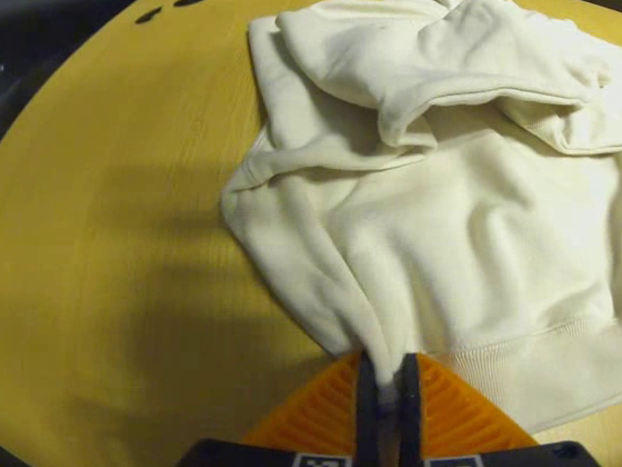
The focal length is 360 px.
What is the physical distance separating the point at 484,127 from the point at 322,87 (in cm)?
10.7

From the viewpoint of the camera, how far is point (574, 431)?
10.4 centimetres

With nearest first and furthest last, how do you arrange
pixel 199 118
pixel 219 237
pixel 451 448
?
pixel 451 448 < pixel 219 237 < pixel 199 118

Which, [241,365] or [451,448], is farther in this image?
[241,365]

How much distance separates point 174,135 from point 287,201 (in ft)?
0.397

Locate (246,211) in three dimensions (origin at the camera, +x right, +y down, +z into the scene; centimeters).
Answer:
(-3.4, -1.2, 18.1)

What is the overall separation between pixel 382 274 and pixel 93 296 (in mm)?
158

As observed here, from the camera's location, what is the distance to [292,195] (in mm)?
178

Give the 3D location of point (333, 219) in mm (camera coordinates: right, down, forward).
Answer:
(11, -8, 172)

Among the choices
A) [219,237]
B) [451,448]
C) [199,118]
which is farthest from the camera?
[199,118]

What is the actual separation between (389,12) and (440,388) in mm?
384

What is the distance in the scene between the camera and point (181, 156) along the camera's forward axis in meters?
0.222

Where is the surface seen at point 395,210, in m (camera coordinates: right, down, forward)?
(0.041, -0.012, 0.167)

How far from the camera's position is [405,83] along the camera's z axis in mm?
168

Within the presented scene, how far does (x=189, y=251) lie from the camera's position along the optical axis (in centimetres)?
18.1

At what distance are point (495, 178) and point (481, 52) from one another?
0.102 meters

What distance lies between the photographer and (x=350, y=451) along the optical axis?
0.257ft

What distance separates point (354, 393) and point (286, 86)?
21.4 cm

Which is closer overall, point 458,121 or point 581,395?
point 581,395

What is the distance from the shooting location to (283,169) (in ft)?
0.602

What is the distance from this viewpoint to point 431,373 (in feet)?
0.391

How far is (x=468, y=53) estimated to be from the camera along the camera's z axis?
18.8cm

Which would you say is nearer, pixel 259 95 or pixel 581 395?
pixel 581 395
